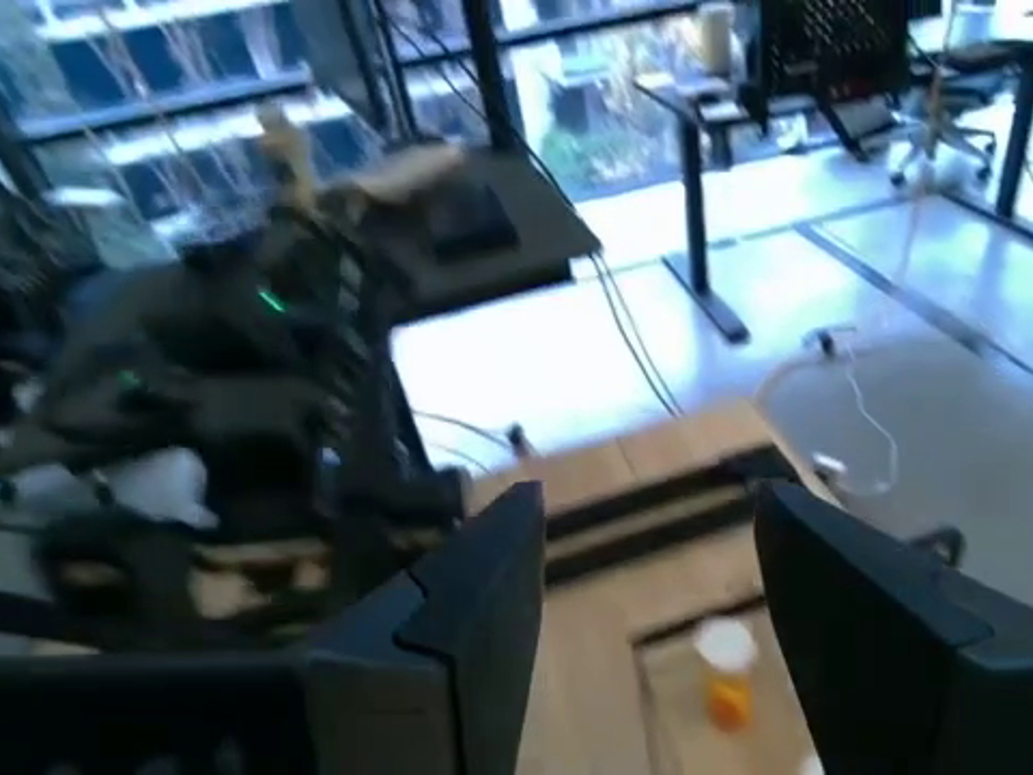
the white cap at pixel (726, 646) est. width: 2.9 centimetres.
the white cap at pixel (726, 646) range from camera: 33.2 centimetres.
